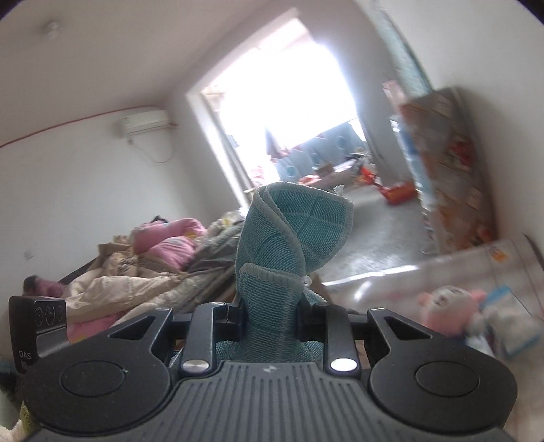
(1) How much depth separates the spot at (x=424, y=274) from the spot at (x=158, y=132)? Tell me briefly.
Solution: Around 9.3 feet, I think.
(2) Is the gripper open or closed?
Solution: Closed on some fabric
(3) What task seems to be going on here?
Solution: The gripper seems to be picking up or moving a piece of fabric in a bedroom.
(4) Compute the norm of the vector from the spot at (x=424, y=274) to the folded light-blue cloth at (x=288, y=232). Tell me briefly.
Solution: Somewhere around 1.6 feet.
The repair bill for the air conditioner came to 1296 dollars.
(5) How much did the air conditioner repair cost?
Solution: The air conditioner repair cost 1296 dollars.
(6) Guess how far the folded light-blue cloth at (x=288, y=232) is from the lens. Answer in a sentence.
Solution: That's 0.4 feet.
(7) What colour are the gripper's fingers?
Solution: Black
